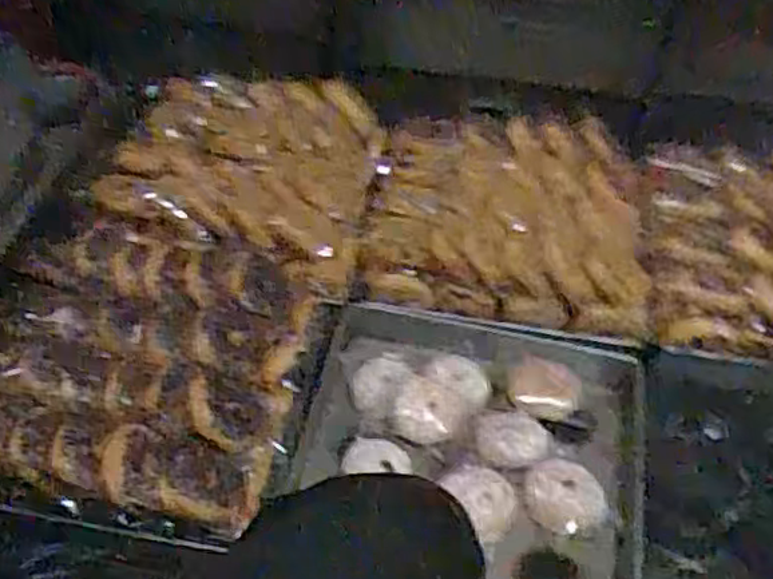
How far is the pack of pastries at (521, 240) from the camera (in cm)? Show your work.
Endpoints: (365, 227), (641, 227)
Real span ≈ 41.2 cm
Span in the image = 641 - 365 = 276 px
Focal length ≈ 840 px
Depth = focal length × real span / span in the image = 840 × 41.2 / 276 = 125.4 cm
